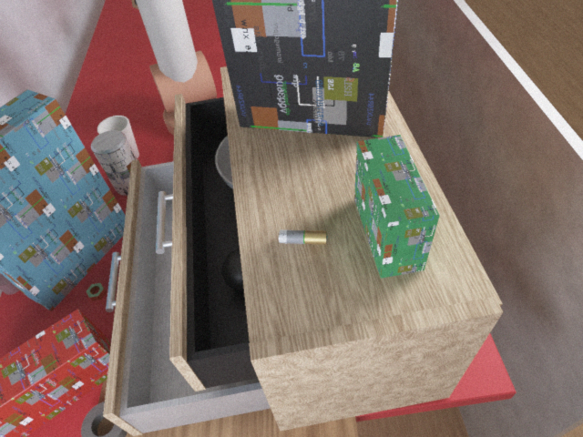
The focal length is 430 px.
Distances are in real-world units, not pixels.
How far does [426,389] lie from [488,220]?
529 millimetres

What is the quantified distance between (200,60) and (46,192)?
43.0cm

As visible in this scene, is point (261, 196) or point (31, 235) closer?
point (261, 196)

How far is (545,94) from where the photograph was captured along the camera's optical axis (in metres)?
2.239

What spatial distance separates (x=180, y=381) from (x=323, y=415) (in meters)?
0.208

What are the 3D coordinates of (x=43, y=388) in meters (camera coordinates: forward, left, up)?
(0.566, 0.325, -0.222)

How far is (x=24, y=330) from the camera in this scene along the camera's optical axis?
0.708m

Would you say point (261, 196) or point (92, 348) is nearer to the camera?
point (261, 196)

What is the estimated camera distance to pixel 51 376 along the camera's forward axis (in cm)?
56.3

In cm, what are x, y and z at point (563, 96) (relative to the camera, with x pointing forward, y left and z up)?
(221.3, -139.1, 62.2)

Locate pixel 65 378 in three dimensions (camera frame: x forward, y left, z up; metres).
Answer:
(0.582, 0.305, -0.215)

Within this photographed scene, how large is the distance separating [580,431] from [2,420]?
1.447 meters

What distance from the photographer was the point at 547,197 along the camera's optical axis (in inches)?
28.48

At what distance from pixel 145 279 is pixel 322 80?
0.403 meters

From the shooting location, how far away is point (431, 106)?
3.903 ft

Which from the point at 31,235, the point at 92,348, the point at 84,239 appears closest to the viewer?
the point at 92,348

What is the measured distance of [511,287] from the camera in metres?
0.891

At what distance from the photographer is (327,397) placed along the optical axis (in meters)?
0.501

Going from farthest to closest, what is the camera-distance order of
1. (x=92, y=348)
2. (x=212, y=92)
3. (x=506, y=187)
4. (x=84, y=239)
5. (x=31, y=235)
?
(x=212, y=92) → (x=506, y=187) → (x=84, y=239) → (x=31, y=235) → (x=92, y=348)

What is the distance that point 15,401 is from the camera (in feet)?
1.799

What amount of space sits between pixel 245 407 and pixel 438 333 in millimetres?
287

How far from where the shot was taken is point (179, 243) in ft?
1.640

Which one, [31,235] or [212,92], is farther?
[212,92]
